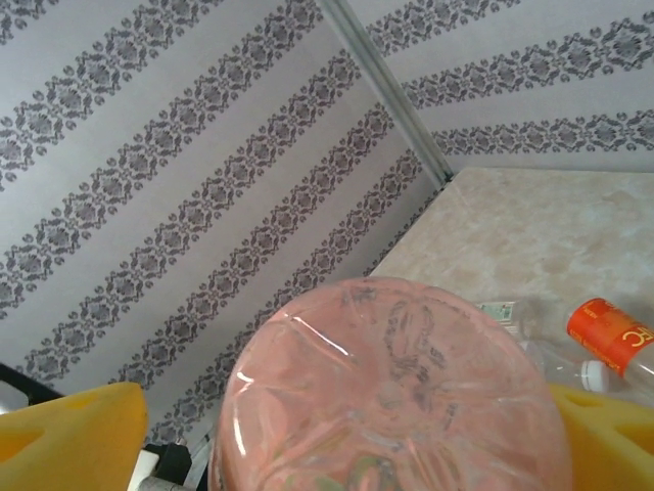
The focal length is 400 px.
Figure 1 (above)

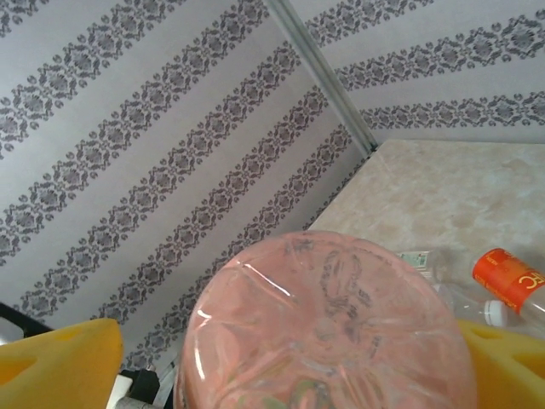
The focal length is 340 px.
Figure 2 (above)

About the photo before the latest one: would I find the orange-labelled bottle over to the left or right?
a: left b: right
b
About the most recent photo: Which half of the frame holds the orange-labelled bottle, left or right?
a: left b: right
b
